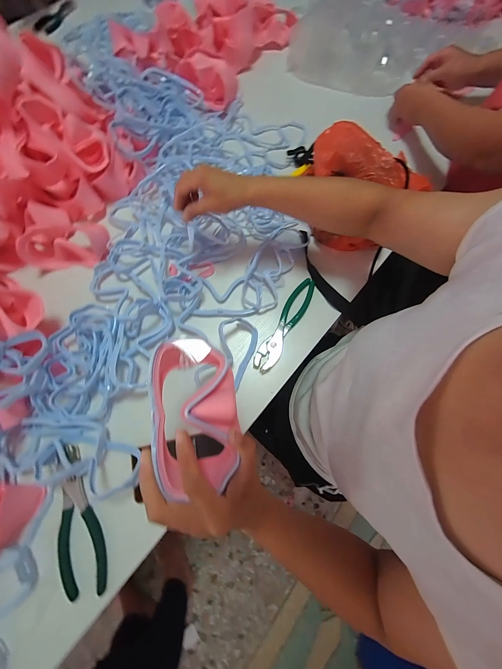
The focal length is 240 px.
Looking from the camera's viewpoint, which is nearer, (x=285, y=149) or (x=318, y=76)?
(x=285, y=149)

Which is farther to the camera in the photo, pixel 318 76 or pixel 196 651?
pixel 196 651

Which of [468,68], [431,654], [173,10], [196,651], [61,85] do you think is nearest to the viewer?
[431,654]

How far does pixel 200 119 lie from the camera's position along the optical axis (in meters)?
0.57

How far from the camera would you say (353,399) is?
281mm

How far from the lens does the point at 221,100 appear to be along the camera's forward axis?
2.023ft

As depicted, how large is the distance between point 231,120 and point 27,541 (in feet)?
2.96

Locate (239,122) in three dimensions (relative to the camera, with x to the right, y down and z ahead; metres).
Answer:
(-0.028, -0.524, 0.605)

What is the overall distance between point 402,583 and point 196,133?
836mm

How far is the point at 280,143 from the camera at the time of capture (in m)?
0.59

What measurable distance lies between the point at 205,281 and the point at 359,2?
983 mm

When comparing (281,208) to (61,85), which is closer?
(281,208)

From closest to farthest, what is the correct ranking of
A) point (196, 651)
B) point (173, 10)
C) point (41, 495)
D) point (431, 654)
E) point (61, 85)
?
1. point (431, 654)
2. point (41, 495)
3. point (61, 85)
4. point (173, 10)
5. point (196, 651)

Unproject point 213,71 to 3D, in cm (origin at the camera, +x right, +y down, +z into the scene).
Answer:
(-8.5, -59.7, 55.6)

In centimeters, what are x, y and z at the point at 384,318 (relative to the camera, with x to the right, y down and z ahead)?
(17.4, -2.1, 31.9)

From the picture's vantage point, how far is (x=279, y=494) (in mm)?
1064

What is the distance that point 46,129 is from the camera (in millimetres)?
432

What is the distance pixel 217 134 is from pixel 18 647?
955 mm

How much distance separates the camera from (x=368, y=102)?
2.167 feet

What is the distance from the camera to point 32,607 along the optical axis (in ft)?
1.14

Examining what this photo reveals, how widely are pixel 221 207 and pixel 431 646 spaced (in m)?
0.54

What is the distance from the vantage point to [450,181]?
52.2 cm

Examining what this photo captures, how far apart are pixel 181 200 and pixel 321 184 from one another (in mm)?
211
